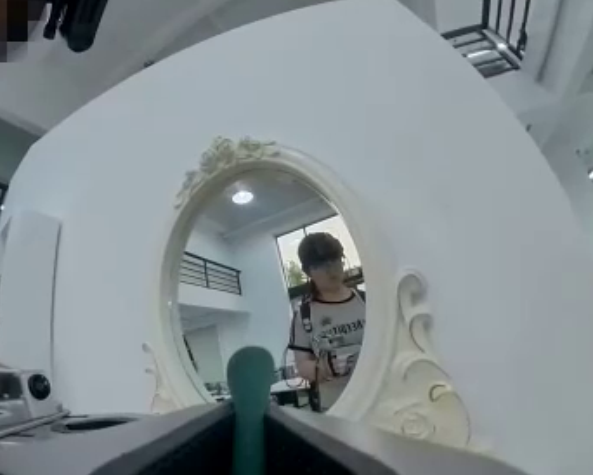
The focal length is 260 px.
Operator: From this vantage point, how far off is the spot at (x=132, y=136) (cm)?
Robot: Maybe 89.1 cm.
Operator: Is the spot at (x=401, y=382) nearer to the camera than the green stick near (x=250, y=411), or the other way round?
Robot: The green stick near (x=250, y=411) sits closer.
Operator: Compared with the spot at (x=443, y=385), is the spot at (x=226, y=411) closer to the camera? Write 1 for yes and 0 for no.
Robot: 1
Operator: Work out how far the spot at (x=163, y=51) is from the camera's viewpoint. (in cm)
Robot: It's 319.3 cm away.
Operator: Which has the lower depth value, the spot at (x=56, y=92) or the spot at (x=163, y=331)?
Robot: The spot at (x=163, y=331) is the nearer one.
Operator: I'd like to know the distance between the green stick near (x=250, y=411) and the spot at (x=401, y=382). (in cm)
Robot: Close to 33.8 cm.
Operator: What's the straight distance from the spot at (x=56, y=92) over to the spot at (x=163, y=331) (cm)?
Robot: My estimate is 389.2 cm.
Operator: How far does the spot at (x=132, y=136) sit from the spot at (x=163, y=51) (cm)?
Robot: Roughly 353.7 cm.
